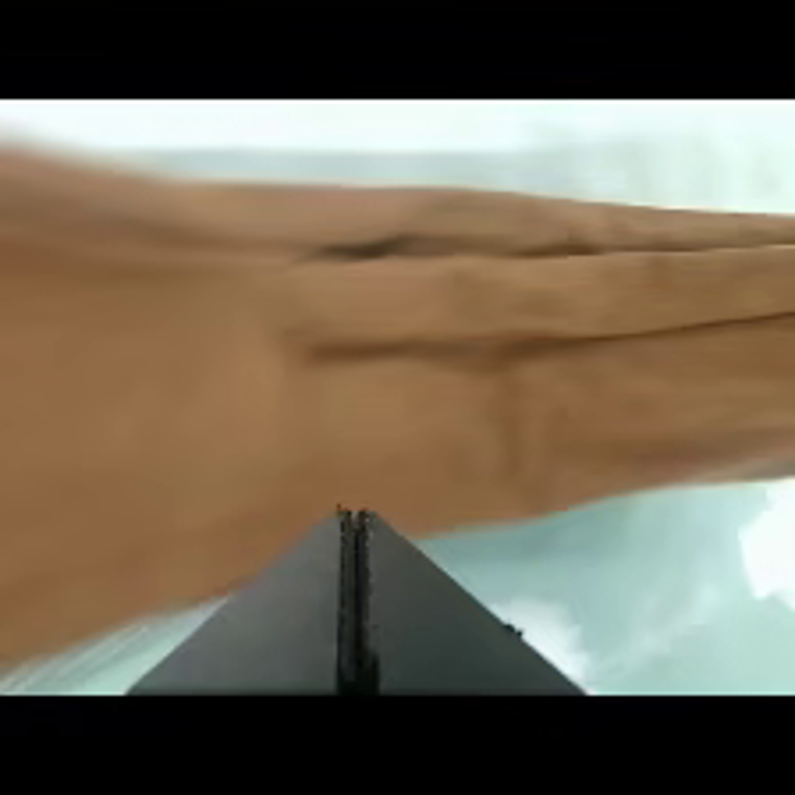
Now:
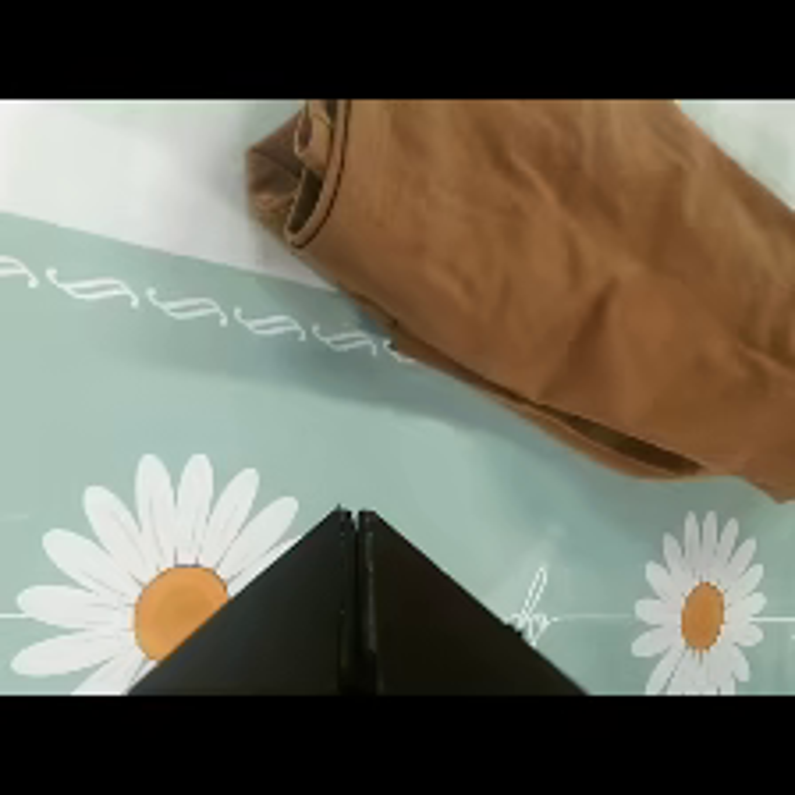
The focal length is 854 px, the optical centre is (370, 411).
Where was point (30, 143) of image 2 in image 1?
out of view
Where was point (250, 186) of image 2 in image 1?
out of view
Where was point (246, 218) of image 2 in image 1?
out of view
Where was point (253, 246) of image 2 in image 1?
out of view
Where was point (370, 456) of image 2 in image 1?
out of view
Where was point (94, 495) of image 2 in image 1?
out of view
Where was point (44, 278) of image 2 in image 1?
out of view
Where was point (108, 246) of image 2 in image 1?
out of view
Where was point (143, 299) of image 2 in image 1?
out of view
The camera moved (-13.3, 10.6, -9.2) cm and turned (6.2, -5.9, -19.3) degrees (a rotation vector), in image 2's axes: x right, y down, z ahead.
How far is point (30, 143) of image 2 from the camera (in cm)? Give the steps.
In image 1: out of view, so can't triangulate
Estimated depth ≈ 28.5 cm
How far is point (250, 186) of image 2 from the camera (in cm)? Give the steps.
In image 1: out of view, so can't triangulate
Estimated depth ≈ 32.8 cm
